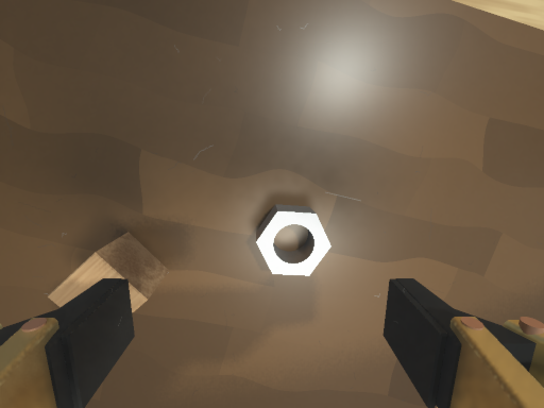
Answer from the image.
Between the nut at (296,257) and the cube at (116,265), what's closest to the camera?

That's the cube.

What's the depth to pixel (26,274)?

6.7 inches, roughly.

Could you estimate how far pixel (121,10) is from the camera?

Depth: 5.7 inches.

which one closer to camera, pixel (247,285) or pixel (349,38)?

Closer: pixel (349,38)

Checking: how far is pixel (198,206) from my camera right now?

Around 6.6 inches.

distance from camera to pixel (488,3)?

The camera is 6.1 inches from pixel (488,3).

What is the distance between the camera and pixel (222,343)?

Roughly 7.4 inches from the viewpoint.

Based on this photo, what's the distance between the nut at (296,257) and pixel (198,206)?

The distance is about 2.8 inches.

